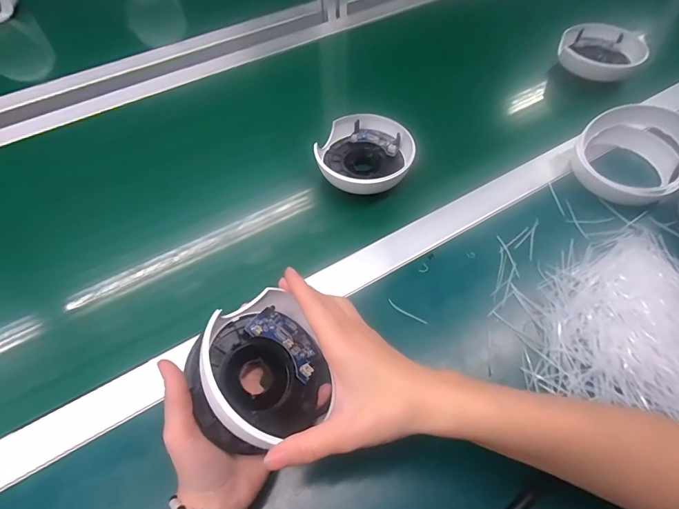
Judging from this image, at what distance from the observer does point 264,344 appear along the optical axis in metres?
0.314

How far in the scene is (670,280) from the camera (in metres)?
0.394

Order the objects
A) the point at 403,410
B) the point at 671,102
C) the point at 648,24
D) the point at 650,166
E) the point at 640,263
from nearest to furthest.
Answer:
1. the point at 403,410
2. the point at 640,263
3. the point at 650,166
4. the point at 671,102
5. the point at 648,24

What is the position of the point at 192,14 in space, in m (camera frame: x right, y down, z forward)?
(-0.392, -0.640, 1.042)

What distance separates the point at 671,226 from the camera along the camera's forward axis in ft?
1.432

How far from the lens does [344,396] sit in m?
0.240

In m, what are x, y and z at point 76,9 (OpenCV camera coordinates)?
(-0.525, -0.491, 0.780)

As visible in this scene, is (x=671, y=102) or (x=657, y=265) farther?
(x=671, y=102)

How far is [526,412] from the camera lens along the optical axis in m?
0.250

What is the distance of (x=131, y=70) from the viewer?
35.21 inches

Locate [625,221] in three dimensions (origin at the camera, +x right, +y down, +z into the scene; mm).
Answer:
(325, -37, 443)

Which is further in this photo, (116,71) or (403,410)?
(116,71)

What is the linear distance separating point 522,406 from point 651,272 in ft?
0.847

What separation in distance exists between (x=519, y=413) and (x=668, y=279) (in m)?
0.273

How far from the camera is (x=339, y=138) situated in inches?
19.68

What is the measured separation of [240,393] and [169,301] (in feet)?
0.585

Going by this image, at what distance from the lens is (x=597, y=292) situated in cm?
38.5

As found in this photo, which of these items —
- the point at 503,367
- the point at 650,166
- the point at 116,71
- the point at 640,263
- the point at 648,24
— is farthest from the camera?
the point at 648,24

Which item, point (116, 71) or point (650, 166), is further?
point (116, 71)

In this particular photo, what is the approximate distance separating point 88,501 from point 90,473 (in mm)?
20

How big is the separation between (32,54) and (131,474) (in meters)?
0.861

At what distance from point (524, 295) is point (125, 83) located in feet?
3.158

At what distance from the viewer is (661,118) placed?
0.471m
